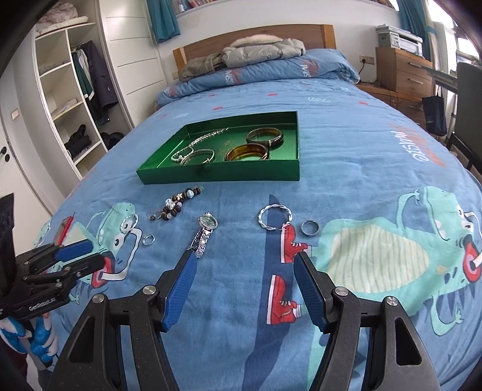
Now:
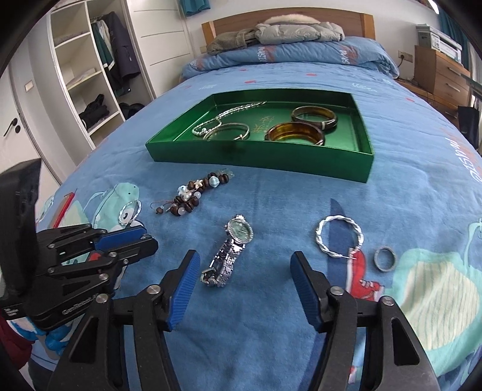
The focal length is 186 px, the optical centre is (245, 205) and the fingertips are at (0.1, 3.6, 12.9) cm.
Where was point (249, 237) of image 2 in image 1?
[215, 225]
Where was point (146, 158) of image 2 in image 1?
[137, 182]
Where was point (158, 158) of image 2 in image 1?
[147, 182]
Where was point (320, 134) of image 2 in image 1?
[266, 151]
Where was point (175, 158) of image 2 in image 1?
[160, 180]
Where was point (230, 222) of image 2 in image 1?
[202, 217]
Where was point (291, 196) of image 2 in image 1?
[242, 197]
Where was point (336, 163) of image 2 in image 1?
[274, 170]
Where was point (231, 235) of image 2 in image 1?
[203, 225]
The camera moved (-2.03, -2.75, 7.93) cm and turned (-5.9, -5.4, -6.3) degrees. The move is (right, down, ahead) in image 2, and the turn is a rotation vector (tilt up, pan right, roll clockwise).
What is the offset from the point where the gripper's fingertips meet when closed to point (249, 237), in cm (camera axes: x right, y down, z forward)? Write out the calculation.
In image 1: (215, 225)
Lens distortion: small
Without the rotation = (215, 225) rotated by (5.9, 5.4, 6.3) degrees = (232, 203)
Shift in y = 203 − 237 = -34 px
Pixels from centre = 203 − 205 = -2 px
Depth = (focal length × move down − pixels from centre × move ahead) ÷ shift = (186 × (-2.75) − (-2) × 7.93) ÷ (-34) = (-511.5 − (-15.86)) ÷ (-34) = -495.64 ÷ (-34) = 14.6 cm
Right of the camera = (x − centre x) × depth ÷ focal length = (249 − 245) × 14.6 ÷ 186 = 0.3 cm
Down from the camera = (y − centre y) × depth ÷ focal length = (237 − 205) × 14.6 ÷ 186 = 2.5 cm
From the fingertips = (right, down, depth) − fingertips = (0.3, 2.5, 14.6) − (0.1, 3.6, 12.9) = (0.2, -1.1, 1.7) cm
Between the fingers? no
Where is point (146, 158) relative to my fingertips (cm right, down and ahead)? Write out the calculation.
In image 1: (137, 182)
Lens distortion: too large to triangulate
Depth by eye ≈ 28.4 cm
Right of the camera ≈ -17.2 cm
Down from the camera ≈ -8.2 cm
From the fingertips = (right, down, depth) − fingertips = (-17.2, -8.2, 28.4) − (0.1, 3.6, 12.9) = (-17.3, -11.8, 15.5) cm
Between the fingers? no
